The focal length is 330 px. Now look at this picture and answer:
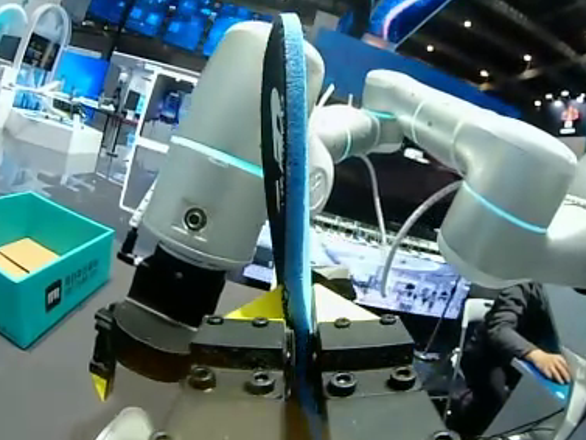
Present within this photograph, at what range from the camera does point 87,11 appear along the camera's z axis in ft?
16.653

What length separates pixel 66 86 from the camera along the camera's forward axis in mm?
4607

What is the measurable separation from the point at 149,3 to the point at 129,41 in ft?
3.007

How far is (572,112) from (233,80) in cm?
834.7

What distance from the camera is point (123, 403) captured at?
1.368 feet

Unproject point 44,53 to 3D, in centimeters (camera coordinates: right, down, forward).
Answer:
(-442.8, -259.6, 394.2)

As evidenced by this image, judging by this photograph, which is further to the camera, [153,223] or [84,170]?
[84,170]

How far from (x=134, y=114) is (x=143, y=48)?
4.708 ft

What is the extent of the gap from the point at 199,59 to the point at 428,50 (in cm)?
488.9

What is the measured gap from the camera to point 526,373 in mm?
834

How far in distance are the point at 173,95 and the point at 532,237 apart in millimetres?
6424

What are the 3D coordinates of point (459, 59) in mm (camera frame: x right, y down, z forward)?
(3703, -3463, 6005)

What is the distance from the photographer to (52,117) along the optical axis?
4149mm

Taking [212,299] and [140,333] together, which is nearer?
[140,333]

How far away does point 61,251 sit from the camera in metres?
0.719

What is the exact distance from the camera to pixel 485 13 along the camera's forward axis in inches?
168.60

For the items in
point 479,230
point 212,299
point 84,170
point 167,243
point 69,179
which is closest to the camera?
point 167,243

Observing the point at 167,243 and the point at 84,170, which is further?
the point at 84,170

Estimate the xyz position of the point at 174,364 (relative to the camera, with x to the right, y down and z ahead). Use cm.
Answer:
(-8.1, 10.2, 20.2)

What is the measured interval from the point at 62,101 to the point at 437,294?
5.923 metres

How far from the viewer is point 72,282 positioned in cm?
54.6

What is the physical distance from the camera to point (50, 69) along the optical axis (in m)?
4.087

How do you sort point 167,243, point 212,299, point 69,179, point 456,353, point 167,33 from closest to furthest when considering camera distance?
point 167,243
point 212,299
point 456,353
point 69,179
point 167,33
